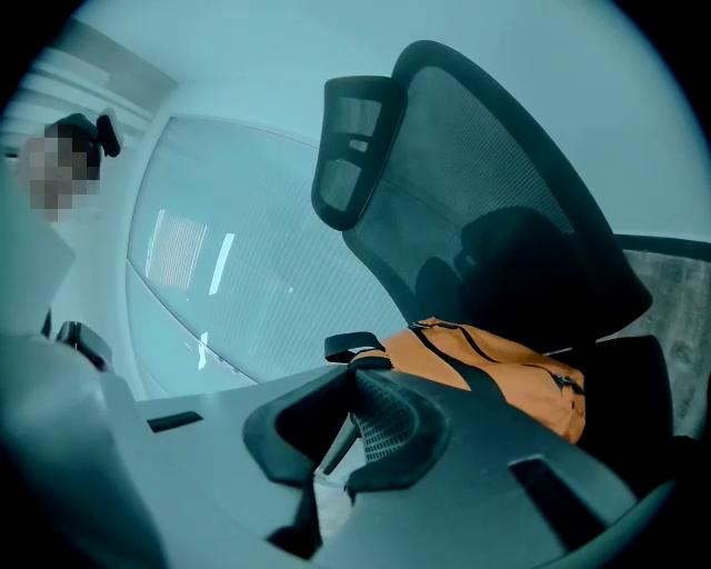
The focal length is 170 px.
point (274, 292) camera distance: 66 cm
point (463, 255) range from camera: 26 cm
point (441, 153) distance from lens: 22 cm
